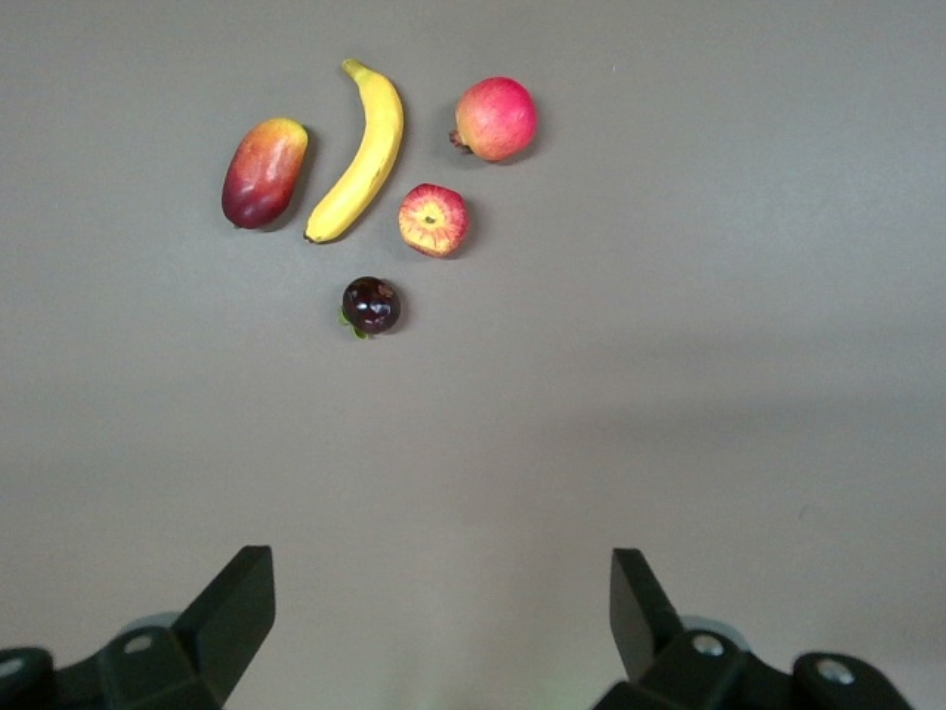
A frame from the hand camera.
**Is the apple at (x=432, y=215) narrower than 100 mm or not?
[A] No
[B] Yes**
B

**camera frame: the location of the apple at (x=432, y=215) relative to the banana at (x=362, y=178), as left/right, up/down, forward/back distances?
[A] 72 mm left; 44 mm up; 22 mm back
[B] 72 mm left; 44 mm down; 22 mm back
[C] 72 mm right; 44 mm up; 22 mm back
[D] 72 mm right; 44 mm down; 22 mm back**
D

